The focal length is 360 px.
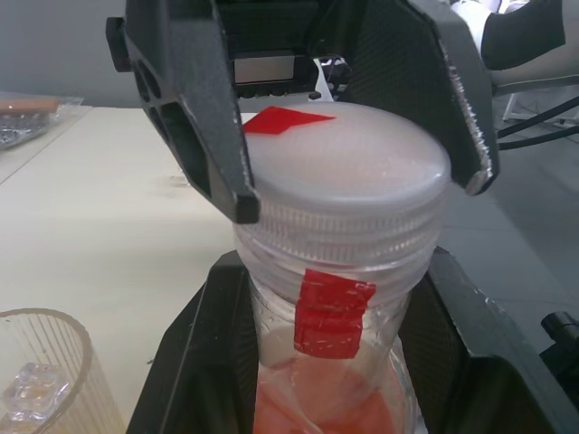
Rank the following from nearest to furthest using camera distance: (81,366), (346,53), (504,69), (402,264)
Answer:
(402,264), (346,53), (81,366), (504,69)

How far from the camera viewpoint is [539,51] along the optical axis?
21.2cm

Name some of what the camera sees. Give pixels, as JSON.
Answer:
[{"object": "ribbed glass", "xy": [42, 381]}]

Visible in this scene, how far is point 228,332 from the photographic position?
5.8cm

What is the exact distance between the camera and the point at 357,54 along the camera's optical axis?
0.097 metres

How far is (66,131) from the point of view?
52.5cm

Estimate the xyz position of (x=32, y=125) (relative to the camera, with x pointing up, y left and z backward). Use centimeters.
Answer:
(12.8, 35.4, -48.5)

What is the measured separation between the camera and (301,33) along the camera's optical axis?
10.4 cm

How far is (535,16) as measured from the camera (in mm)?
207

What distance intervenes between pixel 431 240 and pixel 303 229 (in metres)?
0.021

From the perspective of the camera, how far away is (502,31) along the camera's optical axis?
222mm

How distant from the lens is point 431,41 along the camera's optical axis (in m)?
0.063

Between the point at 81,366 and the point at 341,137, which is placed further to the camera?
the point at 81,366

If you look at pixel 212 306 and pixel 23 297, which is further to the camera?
pixel 23 297

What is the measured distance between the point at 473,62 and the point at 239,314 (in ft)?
0.196

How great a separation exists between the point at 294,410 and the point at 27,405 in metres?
0.152

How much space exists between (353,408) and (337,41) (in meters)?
0.096

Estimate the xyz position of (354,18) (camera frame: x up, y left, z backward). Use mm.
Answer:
(52, -17, -93)
